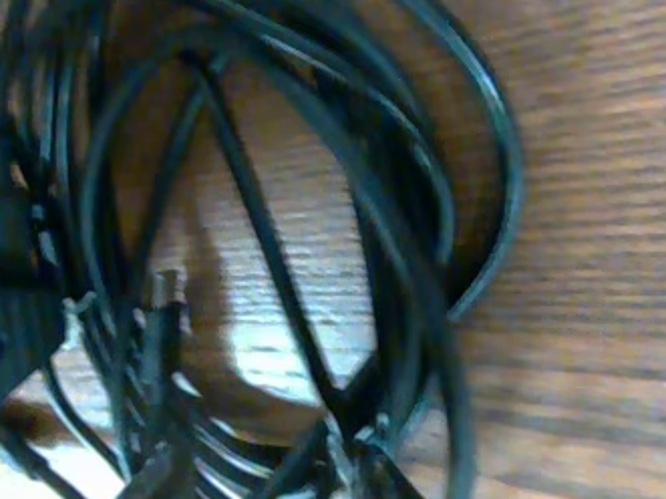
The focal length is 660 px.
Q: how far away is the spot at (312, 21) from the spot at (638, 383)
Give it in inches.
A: 3 inches.
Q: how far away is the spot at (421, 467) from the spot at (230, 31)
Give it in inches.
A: 3 inches.
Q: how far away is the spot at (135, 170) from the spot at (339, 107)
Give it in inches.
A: 2 inches.
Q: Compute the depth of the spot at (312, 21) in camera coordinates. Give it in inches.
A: 4 inches.
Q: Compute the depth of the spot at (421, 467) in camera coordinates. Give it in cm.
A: 12 centimeters.
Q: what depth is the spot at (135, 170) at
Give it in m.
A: 0.14 meters.
